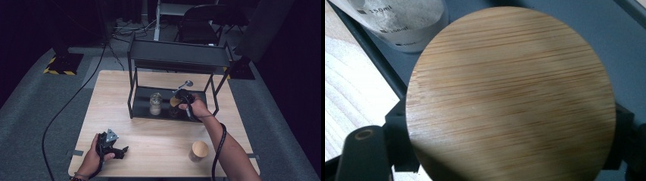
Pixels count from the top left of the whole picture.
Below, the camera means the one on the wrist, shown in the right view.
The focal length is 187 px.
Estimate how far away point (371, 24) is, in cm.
10.5
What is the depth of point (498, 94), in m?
0.06
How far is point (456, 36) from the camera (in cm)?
5.8
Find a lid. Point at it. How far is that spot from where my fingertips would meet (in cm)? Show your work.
Where the fingertips would meet: pixel (496, 88), depth ≈ 11.2 cm
Lid: pixel (509, 94), depth ≈ 5.6 cm
Forward = object depth - fingertip depth = 5.6 - 11.2 = -5.6 cm
Right of the fingertips ≈ 0.0 cm
Down from the fingertips ≈ -0.2 cm
Straight-line distance = √(forward² + right² + down²) = √((-5.6)² + 0.0² + (-0.2)²) = 5.6 cm
